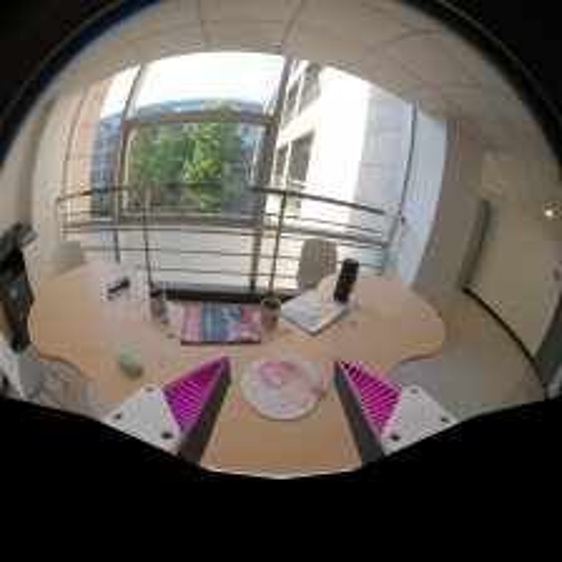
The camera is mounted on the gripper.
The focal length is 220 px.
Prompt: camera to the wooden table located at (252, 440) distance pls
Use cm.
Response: Roughly 41.5 centimetres.

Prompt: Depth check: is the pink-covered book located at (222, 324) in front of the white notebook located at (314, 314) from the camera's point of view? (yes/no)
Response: Yes.

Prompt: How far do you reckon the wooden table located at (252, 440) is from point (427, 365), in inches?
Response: Roughly 79.9 inches.

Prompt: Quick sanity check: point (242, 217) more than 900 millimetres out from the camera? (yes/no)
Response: Yes.

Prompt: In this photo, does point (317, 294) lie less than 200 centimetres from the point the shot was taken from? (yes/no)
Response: Yes.

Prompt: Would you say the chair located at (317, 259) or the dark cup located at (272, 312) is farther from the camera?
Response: The chair.

